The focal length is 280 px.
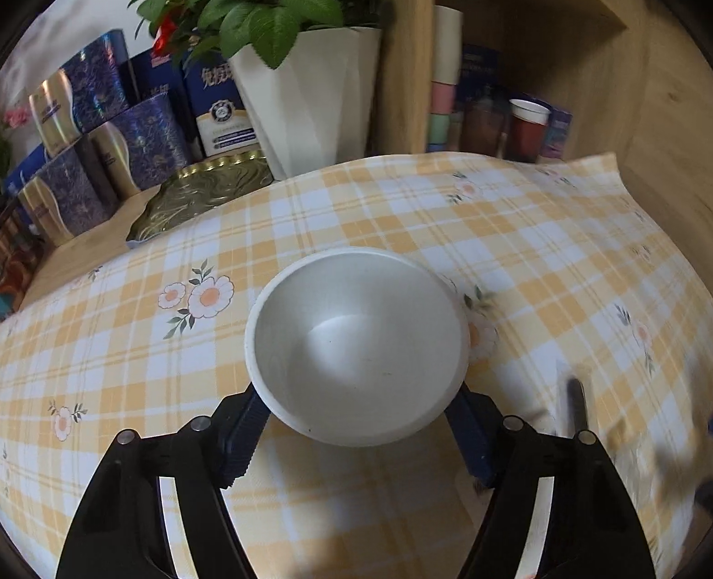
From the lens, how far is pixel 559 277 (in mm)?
187

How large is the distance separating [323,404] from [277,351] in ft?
0.096

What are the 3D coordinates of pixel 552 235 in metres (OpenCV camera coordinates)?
(0.189, -0.053, 0.221)

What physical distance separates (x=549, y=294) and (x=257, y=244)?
0.234m

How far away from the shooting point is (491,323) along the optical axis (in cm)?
16.4

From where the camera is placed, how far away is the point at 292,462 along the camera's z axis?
4.52 inches

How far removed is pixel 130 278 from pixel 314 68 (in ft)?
0.843

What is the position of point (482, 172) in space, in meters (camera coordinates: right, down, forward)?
(0.149, -0.138, 0.289)

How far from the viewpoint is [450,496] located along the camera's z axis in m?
0.101

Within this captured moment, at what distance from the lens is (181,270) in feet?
0.664

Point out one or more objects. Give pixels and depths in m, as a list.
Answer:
- gold tray [206,196]: 0.338 m
- white paper bowl [357,347]: 0.128 m
- yellow checked tablecloth [517,246]: 0.212 m
- wooden shelf [405,72]: 0.225 m

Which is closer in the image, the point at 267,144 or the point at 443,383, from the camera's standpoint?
the point at 443,383

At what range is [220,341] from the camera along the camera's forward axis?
160mm

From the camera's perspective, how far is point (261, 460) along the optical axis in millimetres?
115

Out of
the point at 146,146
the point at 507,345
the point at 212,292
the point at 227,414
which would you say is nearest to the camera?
the point at 227,414

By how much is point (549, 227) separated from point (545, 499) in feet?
0.785

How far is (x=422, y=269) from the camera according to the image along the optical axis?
4.64 inches

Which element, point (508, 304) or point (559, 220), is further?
point (559, 220)
